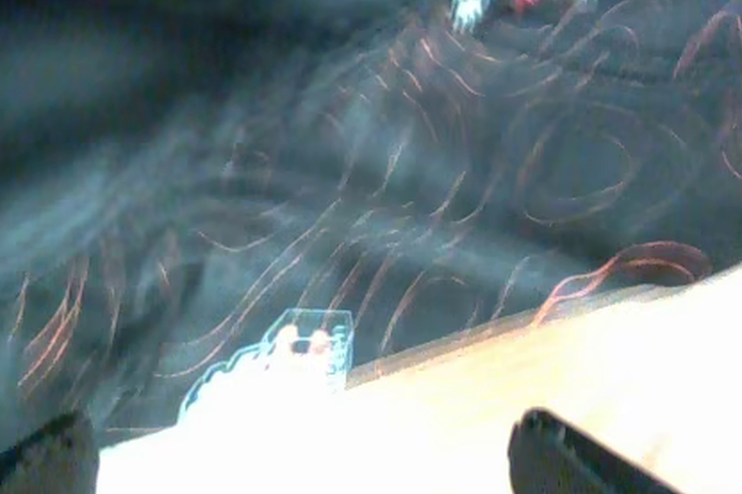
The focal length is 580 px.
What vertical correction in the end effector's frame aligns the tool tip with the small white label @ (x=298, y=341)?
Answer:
43 millimeters down
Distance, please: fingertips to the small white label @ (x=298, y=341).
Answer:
about 96 millimeters
